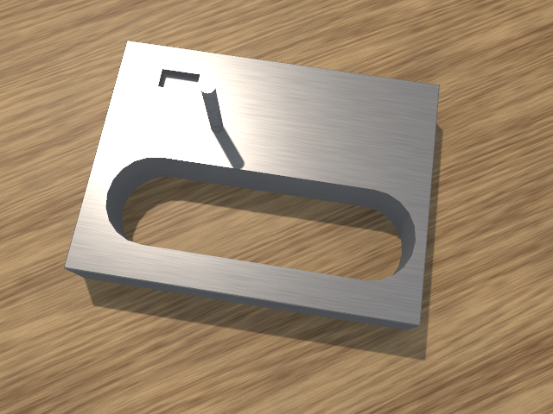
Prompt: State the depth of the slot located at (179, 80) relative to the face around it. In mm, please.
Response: 5

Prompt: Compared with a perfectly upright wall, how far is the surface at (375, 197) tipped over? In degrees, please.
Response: 0

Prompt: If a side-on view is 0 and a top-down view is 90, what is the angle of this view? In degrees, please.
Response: 73

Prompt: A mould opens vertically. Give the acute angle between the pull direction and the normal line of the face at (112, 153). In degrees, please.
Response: 0

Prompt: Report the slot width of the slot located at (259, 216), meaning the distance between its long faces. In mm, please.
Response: 47

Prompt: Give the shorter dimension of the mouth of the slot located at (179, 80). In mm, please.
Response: 11

